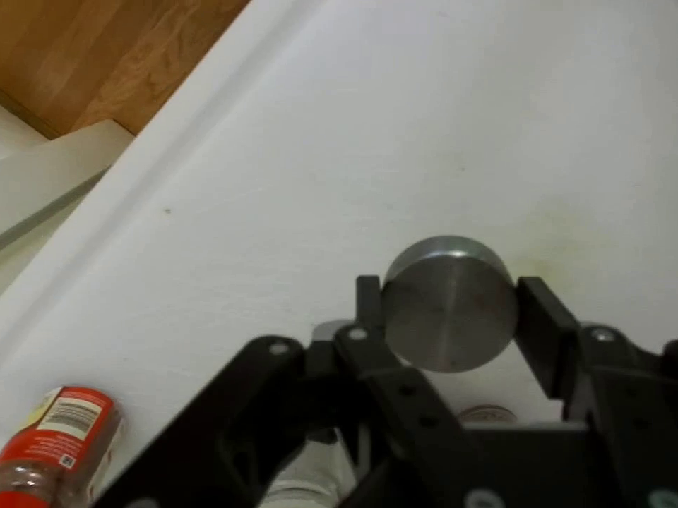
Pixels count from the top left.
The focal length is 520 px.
the flat white cover at (284,212) depth: 23.0 cm
range to the point at (179,332): 25.1 cm
the point at (93,229) observed depth: 23.1 cm
